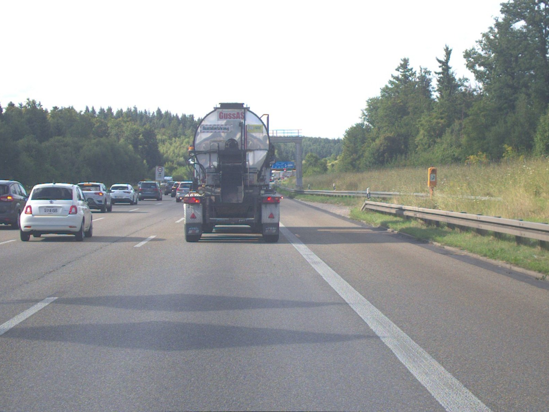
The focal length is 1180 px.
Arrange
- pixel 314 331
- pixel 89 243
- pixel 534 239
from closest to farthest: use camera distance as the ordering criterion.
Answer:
pixel 314 331
pixel 534 239
pixel 89 243

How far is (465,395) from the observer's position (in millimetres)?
8545

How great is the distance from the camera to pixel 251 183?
29.8 meters

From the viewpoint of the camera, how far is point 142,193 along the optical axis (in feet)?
259

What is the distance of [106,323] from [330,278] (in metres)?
6.65

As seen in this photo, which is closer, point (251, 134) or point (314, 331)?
point (314, 331)

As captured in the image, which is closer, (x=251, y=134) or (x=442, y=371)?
(x=442, y=371)

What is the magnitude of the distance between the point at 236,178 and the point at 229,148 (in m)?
0.80

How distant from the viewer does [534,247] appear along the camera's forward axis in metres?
23.7

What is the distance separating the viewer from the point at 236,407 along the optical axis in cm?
802

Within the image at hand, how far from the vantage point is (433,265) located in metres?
21.7

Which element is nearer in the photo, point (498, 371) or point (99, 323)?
point (498, 371)

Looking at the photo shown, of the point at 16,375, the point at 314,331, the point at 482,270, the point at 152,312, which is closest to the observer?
the point at 16,375

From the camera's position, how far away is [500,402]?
323 inches

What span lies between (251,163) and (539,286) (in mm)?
13383

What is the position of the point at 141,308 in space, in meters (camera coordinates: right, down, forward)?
(-1.62, 1.24, 14.29)

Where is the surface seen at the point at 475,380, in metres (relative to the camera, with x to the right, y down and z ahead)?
(1.56, 1.34, 9.16)

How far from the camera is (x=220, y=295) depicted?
1577 centimetres

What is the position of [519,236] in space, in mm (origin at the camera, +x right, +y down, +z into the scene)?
(5537, 671, 26720)

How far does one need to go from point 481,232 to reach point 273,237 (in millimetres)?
5226

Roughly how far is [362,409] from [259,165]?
22.2 metres

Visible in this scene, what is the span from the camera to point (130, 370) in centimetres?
953

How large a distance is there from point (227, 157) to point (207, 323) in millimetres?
17523
